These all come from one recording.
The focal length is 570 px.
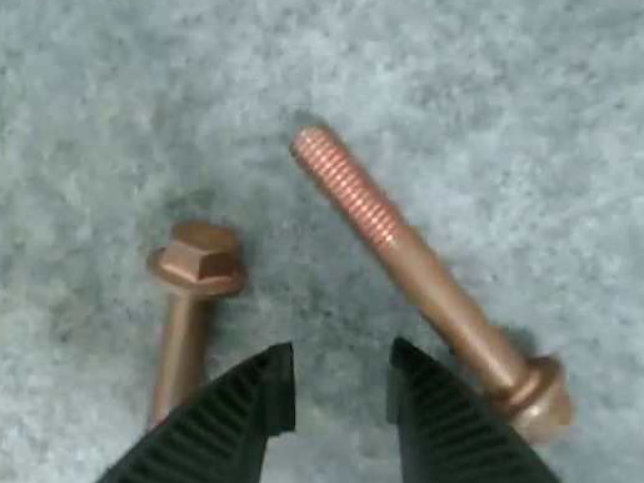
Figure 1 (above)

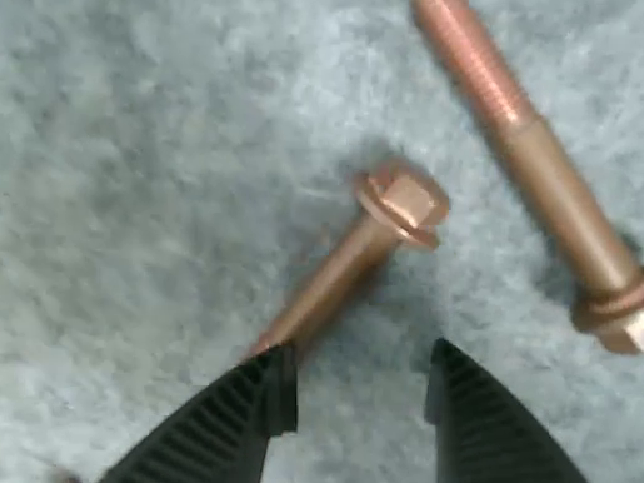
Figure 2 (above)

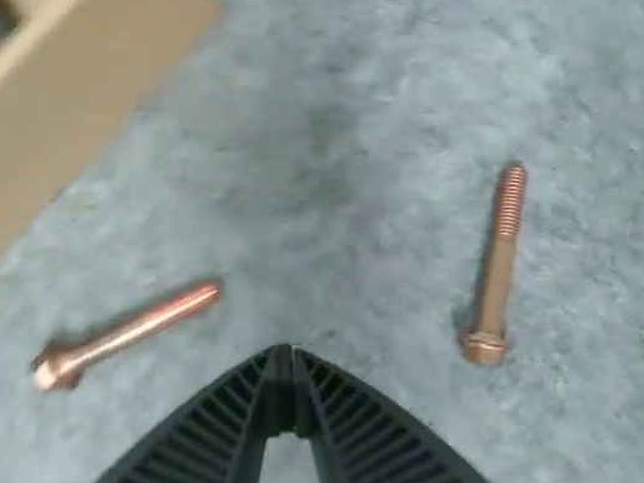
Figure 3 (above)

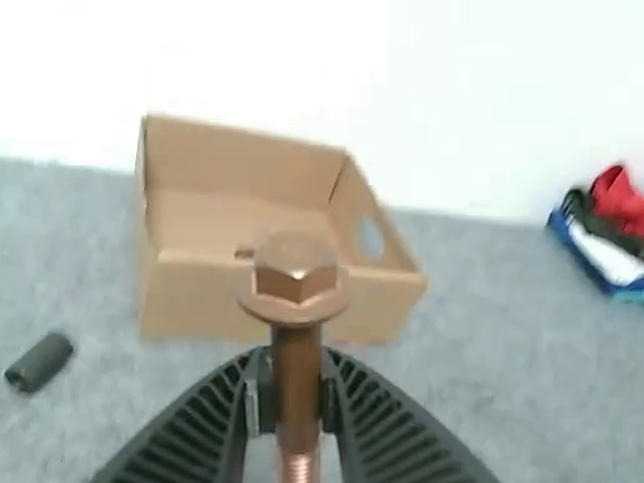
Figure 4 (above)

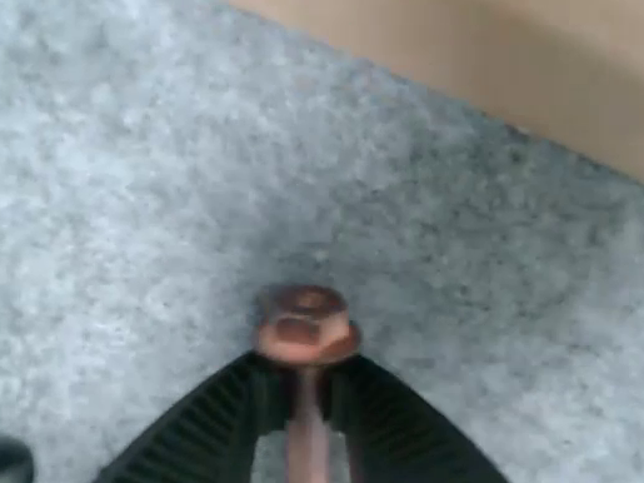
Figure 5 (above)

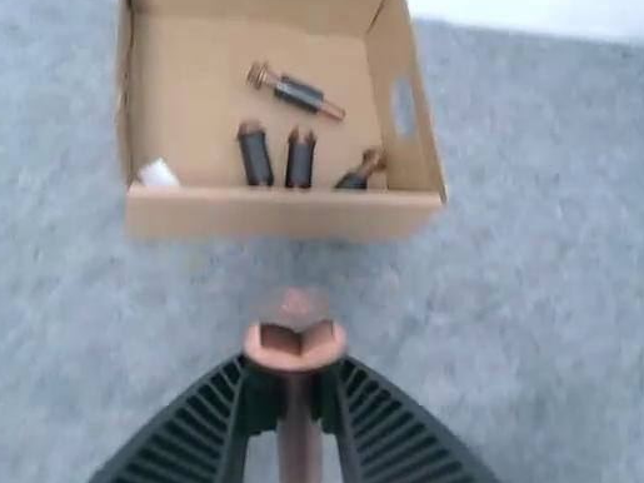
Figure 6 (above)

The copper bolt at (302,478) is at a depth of 13 cm.
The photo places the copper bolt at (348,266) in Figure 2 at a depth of 13 cm.
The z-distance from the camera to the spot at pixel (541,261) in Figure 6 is 40 cm.
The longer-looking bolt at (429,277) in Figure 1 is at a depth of 13 cm.
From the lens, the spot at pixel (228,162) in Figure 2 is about 14 cm away.
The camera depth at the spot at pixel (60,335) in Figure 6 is 28 cm.
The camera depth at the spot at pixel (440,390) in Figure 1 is 11 cm.
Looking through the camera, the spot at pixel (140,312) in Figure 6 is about 29 cm away.
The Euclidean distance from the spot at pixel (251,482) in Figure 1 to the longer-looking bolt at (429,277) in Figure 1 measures 6 cm.
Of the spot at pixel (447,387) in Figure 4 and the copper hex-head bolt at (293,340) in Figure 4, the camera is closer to the copper hex-head bolt at (293,340) in Figure 4.
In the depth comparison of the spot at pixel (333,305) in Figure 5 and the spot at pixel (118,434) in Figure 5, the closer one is the spot at pixel (333,305) in Figure 5.
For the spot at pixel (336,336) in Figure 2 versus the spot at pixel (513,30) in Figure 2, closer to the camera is the spot at pixel (513,30) in Figure 2.
